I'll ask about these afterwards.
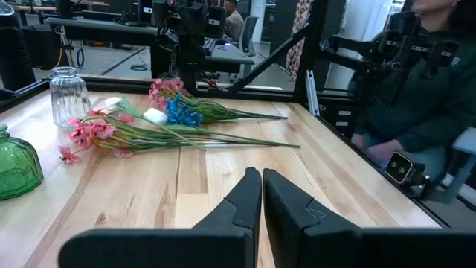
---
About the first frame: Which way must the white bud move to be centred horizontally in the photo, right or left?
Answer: right
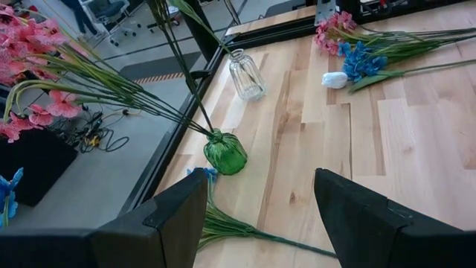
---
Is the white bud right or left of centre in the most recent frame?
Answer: right
